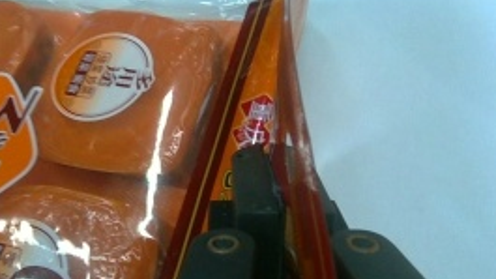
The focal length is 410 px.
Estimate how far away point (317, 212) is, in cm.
7.9
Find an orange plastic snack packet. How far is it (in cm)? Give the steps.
Location: (131, 73)
Opposite edges: (107, 171), (143, 13)
Span in the image = √((143 − 107)² + (171 − 13)²) = 162 px
True span ≈ 5.4 cm
Distance = focal length × true span ÷ span in the image = 410 × 5.4 ÷ 162 = 13.7 cm
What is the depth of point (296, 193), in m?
0.09
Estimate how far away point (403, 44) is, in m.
0.15
